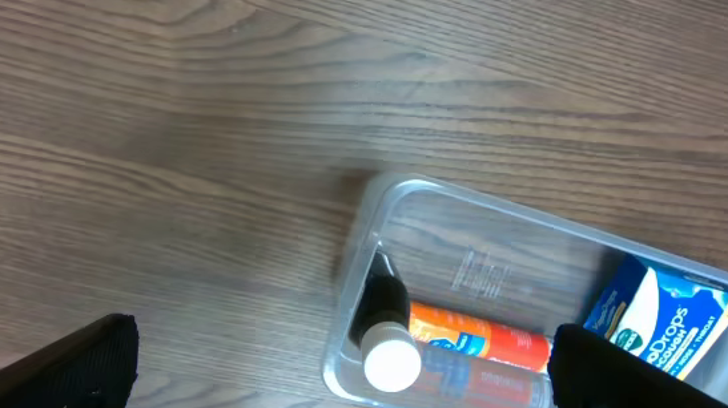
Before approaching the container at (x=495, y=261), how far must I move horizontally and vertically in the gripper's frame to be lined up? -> 0.121 metres to the right / 0.130 metres down
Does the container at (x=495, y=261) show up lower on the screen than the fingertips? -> no
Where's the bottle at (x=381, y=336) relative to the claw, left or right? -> right
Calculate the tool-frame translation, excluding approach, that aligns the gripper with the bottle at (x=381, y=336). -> 0.020 metres to the right / 0.097 metres down
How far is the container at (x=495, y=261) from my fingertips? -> 0.275 metres
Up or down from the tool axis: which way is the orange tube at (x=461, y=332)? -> down
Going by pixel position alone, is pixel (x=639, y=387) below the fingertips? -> yes
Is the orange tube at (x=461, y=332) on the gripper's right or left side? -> right
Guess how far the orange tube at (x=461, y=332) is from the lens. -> 0.317 metres
